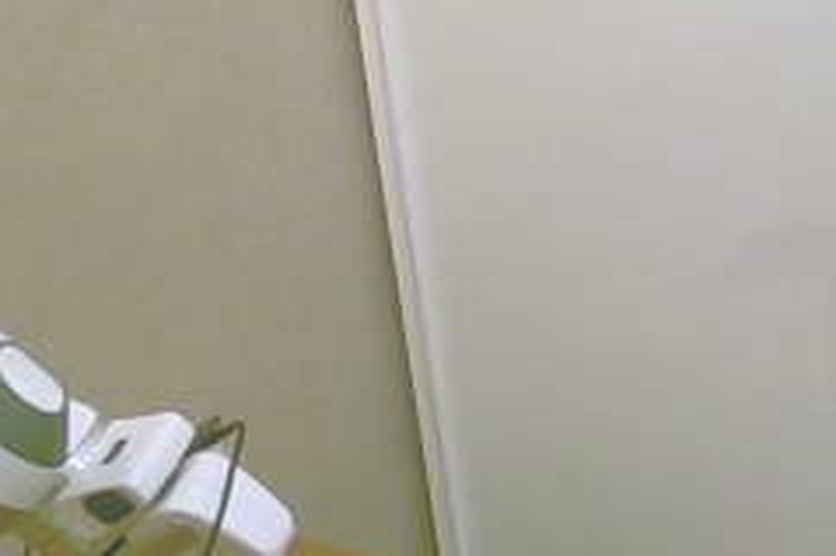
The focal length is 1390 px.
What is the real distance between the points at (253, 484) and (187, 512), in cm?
4.6
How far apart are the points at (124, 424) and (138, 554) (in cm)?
8.1
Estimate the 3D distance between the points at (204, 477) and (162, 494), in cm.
2.6
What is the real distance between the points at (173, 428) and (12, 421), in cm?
11.8
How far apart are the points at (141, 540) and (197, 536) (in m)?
0.047
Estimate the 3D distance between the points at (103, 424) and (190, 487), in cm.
8.2
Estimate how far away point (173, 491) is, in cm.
79.4
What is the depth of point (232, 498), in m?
0.806
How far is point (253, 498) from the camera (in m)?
0.815
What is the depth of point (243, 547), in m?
0.803
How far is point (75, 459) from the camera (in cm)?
81.0
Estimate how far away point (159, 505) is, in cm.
79.2
